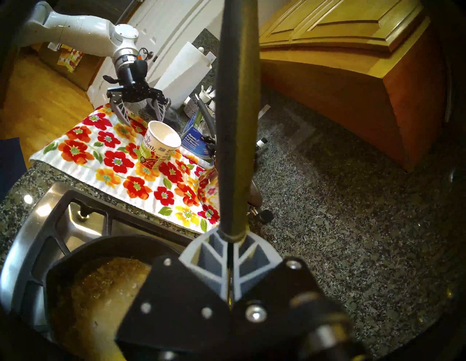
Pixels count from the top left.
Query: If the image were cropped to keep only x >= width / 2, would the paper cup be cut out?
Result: yes
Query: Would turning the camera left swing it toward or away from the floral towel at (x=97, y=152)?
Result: toward
